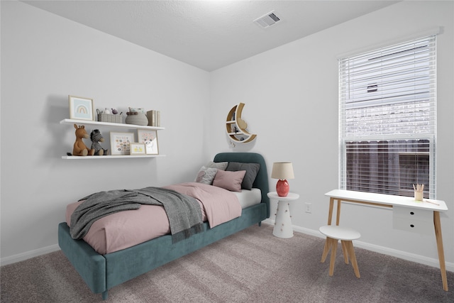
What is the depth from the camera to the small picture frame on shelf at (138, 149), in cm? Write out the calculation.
Edges: (129, 149), (145, 149)
Real size parallel to the image plane ≈ 22.9 cm
Apparent size = 145 - 129 = 16 px
Focal length ≈ 220 px
Distance from the camera = focal length × real size / apparent size = 220 × 22.9 / 16 = 314.9 cm
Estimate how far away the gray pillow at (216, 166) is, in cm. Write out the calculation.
Edges: (207, 163), (227, 166)
Real size parallel to the image plane ≈ 33.6 cm
Apparent size = √((227 - 207)² + (166 - 163)²) = 20 px
Distance from the camera = focal length × real size / apparent size = 220 × 33.6 / 20 = 369.6 cm
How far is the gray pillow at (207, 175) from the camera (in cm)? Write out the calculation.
Edges: (197, 173), (214, 177)
Real size parallel to the image plane ≈ 27.1 cm
Apparent size = √((214 - 197)² + (177 - 173)²) = 17 px
Distance from the camera = focal length × real size / apparent size = 220 × 27.1 / 17 = 350.7 cm
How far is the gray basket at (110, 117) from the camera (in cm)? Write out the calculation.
Edges: (97, 116), (122, 118)
Real size parallel to the image plane ≈ 33.1 cm
Apparent size = √((122 - 97)² + (118 - 116)²) = 25 px
Distance from the camera = focal length × real size / apparent size = 220 × 33.1 / 25 = 291.3 cm
